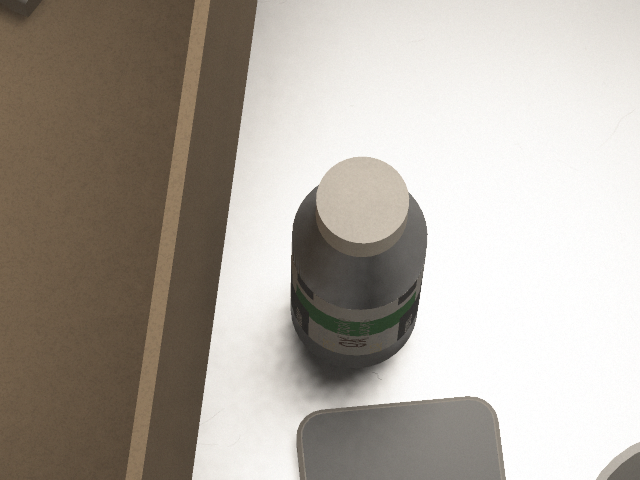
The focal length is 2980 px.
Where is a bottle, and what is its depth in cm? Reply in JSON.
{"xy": [357, 264], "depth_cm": 97.2}
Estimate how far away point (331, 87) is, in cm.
109.1
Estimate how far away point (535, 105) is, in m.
1.090
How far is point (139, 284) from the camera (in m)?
1.060
